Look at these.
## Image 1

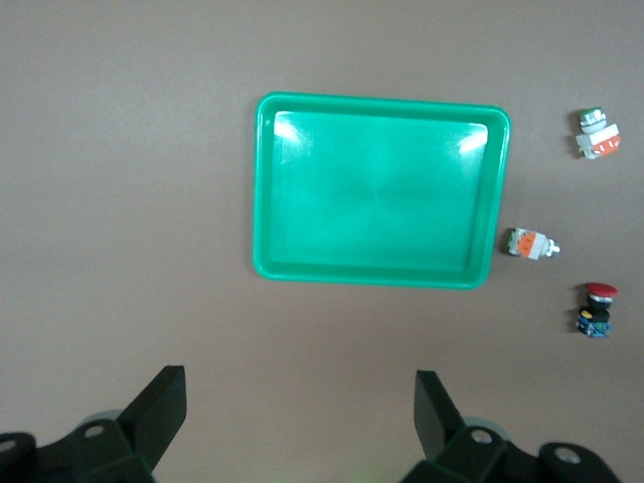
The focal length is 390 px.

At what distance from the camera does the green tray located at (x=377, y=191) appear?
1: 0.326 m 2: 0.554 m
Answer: 2
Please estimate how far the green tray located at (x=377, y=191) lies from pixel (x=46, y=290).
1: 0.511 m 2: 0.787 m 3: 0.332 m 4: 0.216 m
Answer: 1
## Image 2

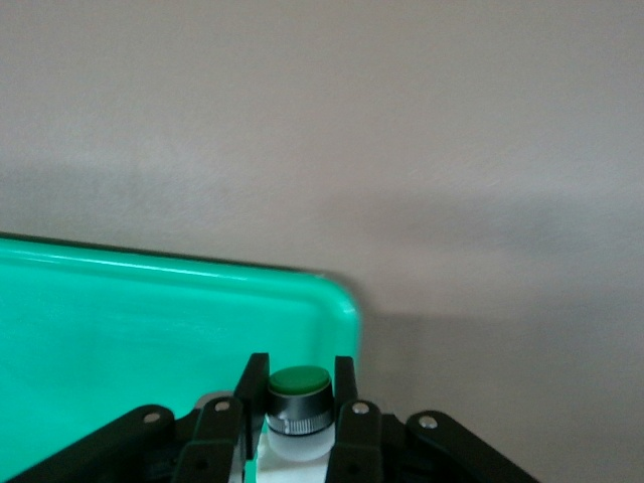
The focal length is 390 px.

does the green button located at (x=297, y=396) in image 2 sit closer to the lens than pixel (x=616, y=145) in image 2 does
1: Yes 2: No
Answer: 1
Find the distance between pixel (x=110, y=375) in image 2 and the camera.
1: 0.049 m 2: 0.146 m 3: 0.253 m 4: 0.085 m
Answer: 3
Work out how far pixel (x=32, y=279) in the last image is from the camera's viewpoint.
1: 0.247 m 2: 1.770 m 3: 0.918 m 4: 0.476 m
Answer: 1
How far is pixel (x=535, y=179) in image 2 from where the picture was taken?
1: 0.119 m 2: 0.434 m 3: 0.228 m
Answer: 3
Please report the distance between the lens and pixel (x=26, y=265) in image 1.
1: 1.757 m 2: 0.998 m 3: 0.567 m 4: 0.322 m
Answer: 3
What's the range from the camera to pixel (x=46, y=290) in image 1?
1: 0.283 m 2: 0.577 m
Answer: 2
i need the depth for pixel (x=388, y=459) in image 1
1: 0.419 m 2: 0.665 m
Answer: 2
